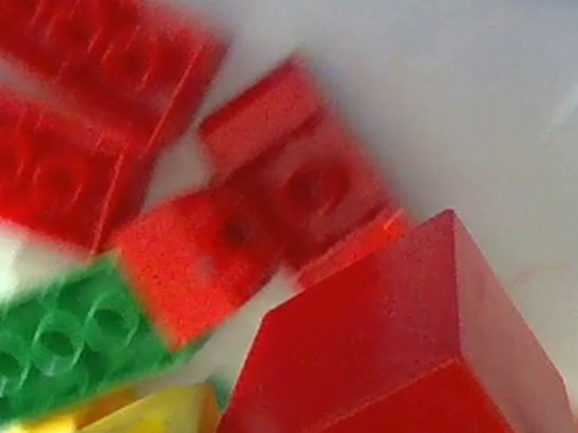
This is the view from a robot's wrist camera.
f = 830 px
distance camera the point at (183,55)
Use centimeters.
Looks like 20.3 cm.
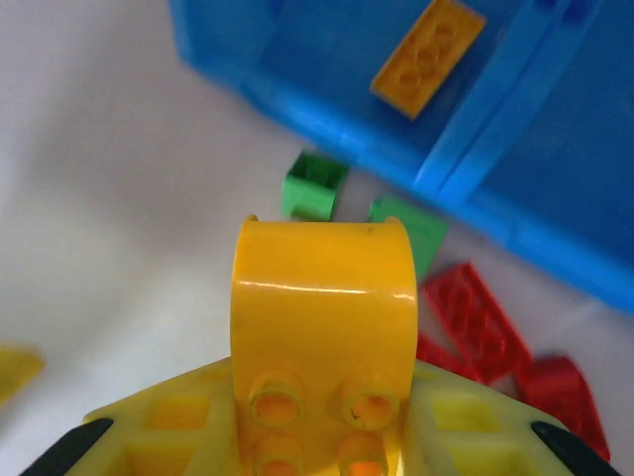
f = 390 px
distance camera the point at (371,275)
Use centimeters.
Looks like 6.7 cm.
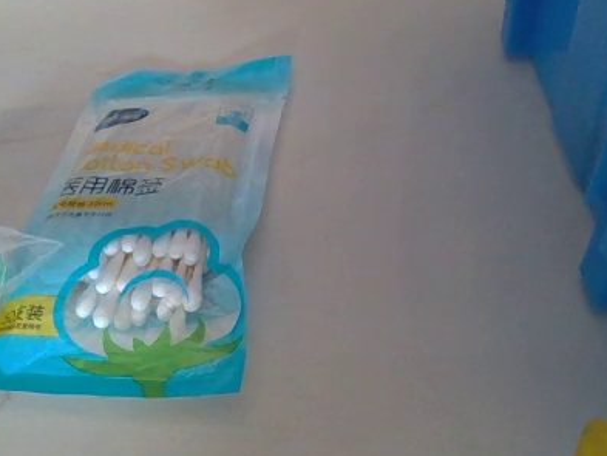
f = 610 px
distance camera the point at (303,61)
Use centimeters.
Looks like 29.4 cm.
